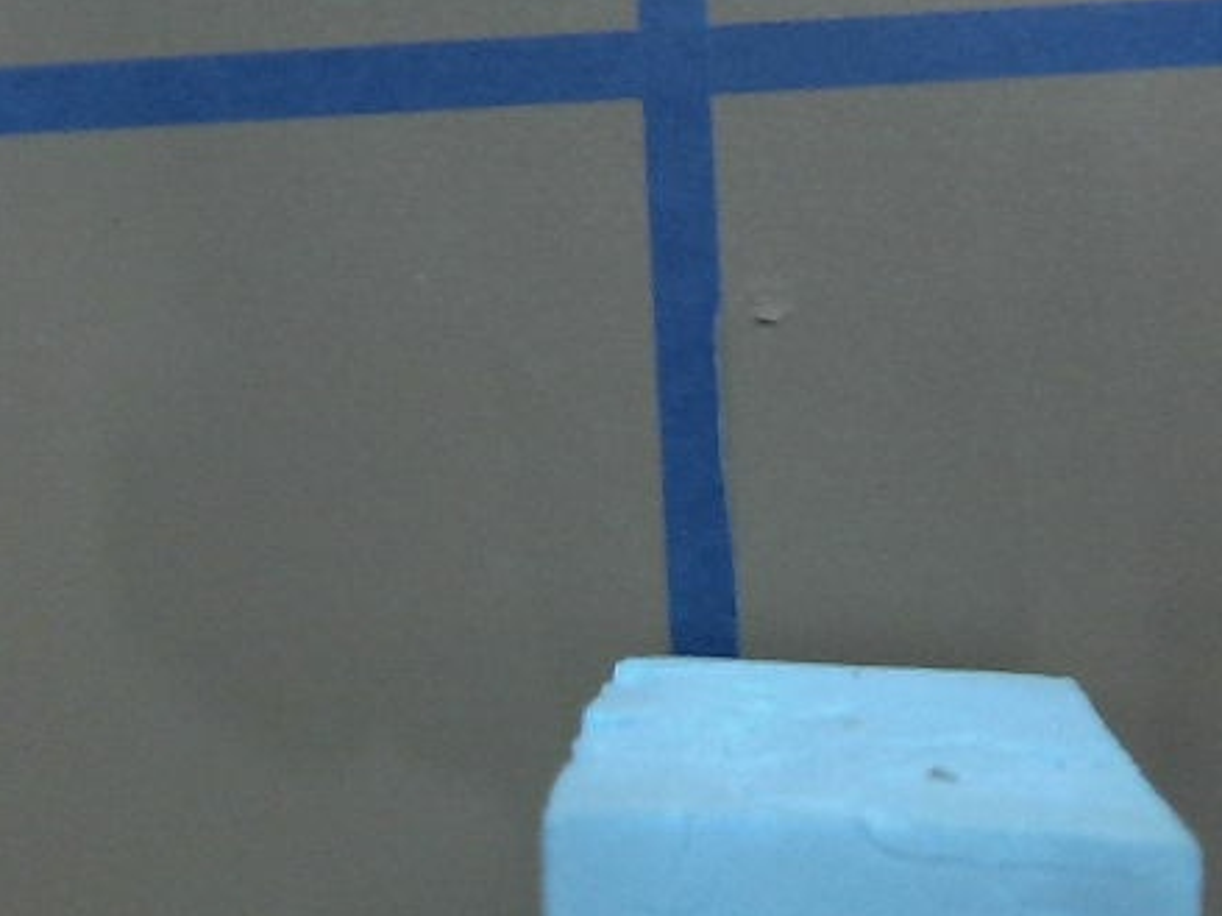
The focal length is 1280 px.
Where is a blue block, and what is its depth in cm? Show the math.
Location: (747, 814)
Opposite edges: (546, 812), (1170, 812)
Size in pixels = 1170 - 546 = 624 px
Real size ~ 5.9 cm
Depth = focal length * real size / size in pixels = 1280 * 5.9 / 624 = 12.1 cm
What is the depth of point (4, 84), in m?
0.191
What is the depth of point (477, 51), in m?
0.189
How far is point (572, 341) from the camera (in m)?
0.188
